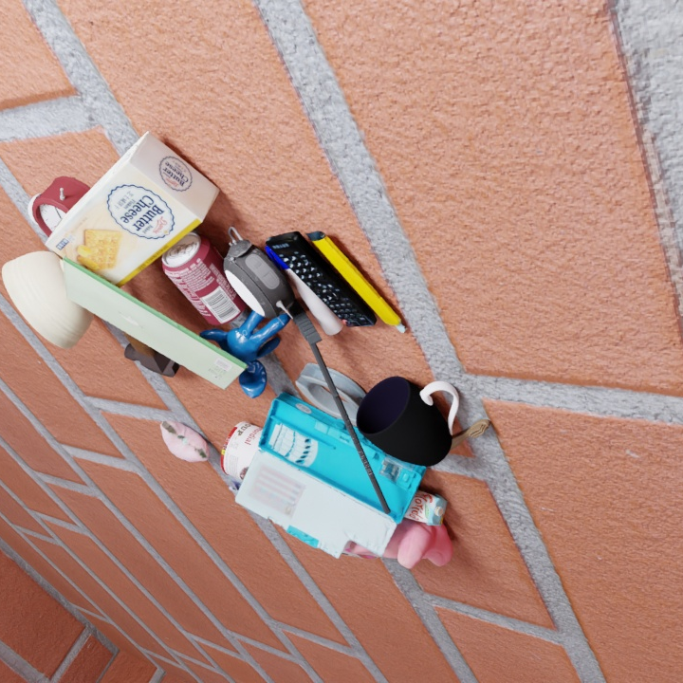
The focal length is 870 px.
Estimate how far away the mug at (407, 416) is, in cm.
102.7
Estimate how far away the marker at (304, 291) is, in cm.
98.4
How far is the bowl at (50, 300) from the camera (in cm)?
123.8
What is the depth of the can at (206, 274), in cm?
103.1
